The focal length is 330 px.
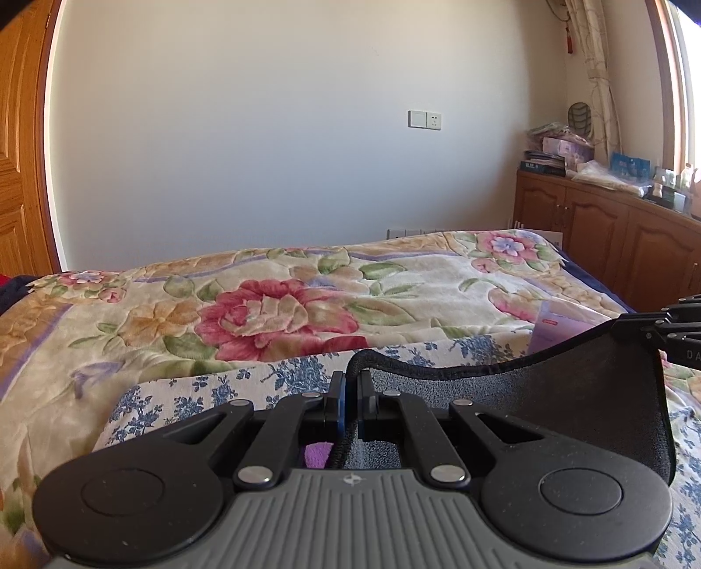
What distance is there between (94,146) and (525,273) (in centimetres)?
182.4

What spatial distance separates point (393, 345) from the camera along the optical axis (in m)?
0.423

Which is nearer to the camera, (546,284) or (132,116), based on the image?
(546,284)

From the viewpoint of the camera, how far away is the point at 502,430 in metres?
0.080

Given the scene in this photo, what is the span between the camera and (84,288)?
1.816ft

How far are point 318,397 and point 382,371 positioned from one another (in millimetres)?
77

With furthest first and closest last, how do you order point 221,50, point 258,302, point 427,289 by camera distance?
1. point 221,50
2. point 427,289
3. point 258,302

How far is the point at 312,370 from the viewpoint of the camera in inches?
14.41

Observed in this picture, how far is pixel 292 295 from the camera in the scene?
58.8 centimetres

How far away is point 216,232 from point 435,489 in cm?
155.2

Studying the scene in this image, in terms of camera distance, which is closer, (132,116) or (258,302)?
(258,302)

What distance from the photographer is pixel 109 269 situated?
133.9 cm

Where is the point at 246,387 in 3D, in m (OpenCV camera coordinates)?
(-0.119, 0.093, 0.338)

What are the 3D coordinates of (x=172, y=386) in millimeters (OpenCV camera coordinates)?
(-213, 97, 332)

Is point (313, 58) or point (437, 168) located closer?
point (313, 58)

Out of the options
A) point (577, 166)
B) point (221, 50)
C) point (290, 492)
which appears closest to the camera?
point (290, 492)

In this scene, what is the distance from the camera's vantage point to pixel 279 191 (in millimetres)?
1400

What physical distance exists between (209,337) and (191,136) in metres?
1.191

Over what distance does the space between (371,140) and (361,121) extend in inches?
4.09

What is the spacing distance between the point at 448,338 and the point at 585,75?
1.895 m

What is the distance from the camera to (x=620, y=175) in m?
1.066

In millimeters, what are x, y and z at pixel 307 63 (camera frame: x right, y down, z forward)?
(-207, -1070, 1154)

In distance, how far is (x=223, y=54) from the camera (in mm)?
1042
